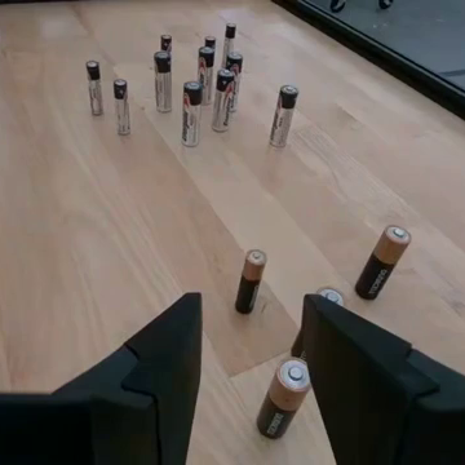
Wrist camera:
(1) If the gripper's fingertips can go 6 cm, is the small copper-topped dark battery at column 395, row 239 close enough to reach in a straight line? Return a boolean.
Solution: False
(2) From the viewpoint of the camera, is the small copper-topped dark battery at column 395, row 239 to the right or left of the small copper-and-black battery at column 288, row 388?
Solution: Right.
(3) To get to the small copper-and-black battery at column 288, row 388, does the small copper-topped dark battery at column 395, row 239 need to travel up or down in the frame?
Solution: Down.
